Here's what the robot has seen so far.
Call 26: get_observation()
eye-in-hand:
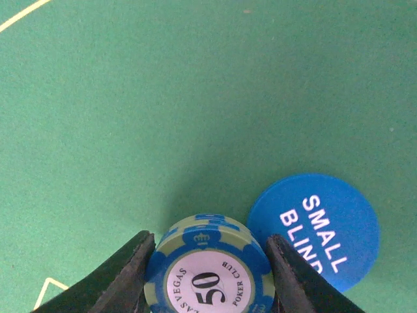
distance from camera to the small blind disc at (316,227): 95 mm
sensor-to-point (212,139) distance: 100 mm
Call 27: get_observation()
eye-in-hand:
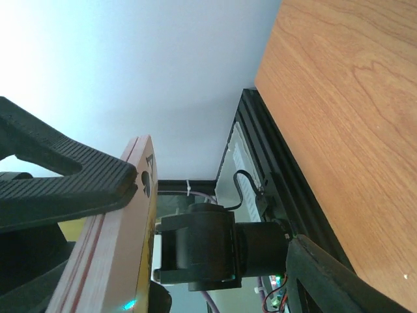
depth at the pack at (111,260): 56 mm
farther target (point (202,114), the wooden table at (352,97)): point (202,114)
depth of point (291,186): 320 mm
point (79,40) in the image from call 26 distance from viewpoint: 104 mm
